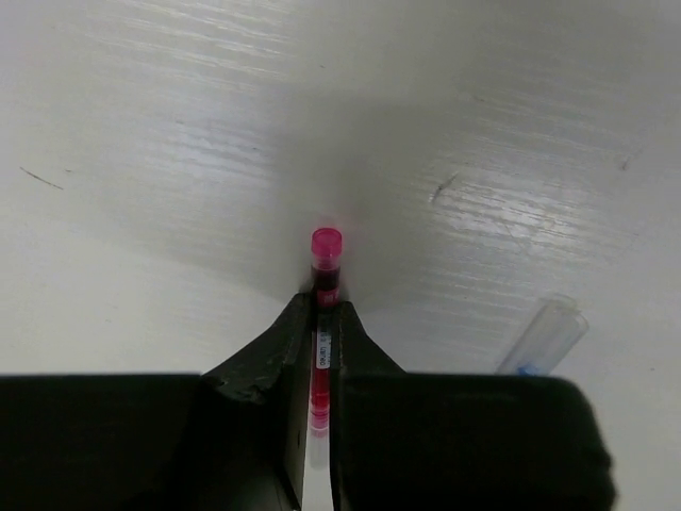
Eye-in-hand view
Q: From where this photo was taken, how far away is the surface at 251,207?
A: 12.7 centimeters
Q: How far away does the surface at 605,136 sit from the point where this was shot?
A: 11.0 centimeters
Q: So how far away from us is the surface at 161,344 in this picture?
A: 17.0 centimeters
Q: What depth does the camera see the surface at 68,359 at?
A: 17.8 centimeters
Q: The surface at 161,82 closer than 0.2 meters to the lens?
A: yes
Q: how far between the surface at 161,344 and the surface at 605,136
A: 17.0 centimeters
